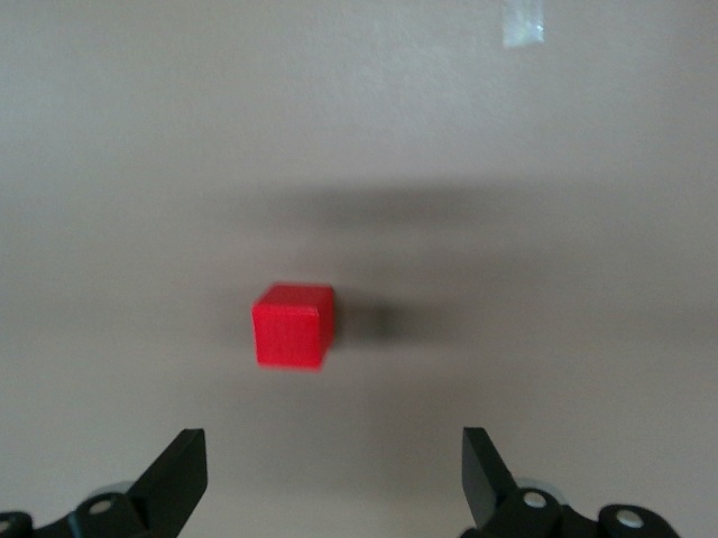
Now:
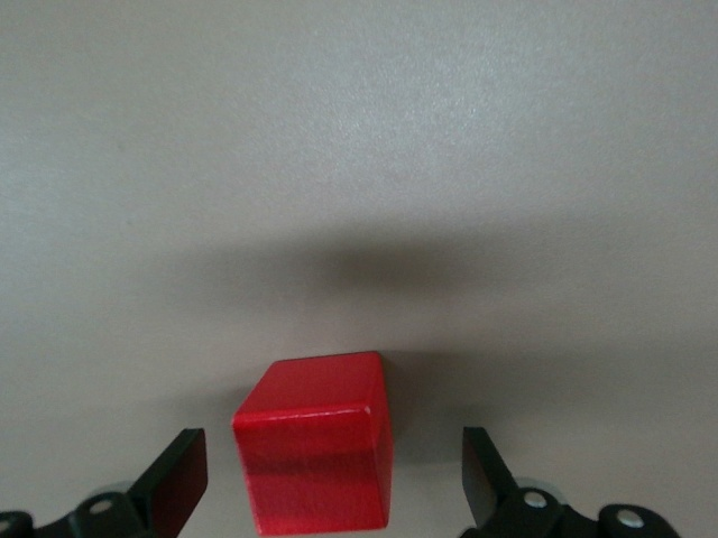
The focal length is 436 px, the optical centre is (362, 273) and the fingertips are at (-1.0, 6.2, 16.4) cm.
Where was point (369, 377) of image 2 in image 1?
[323, 299]
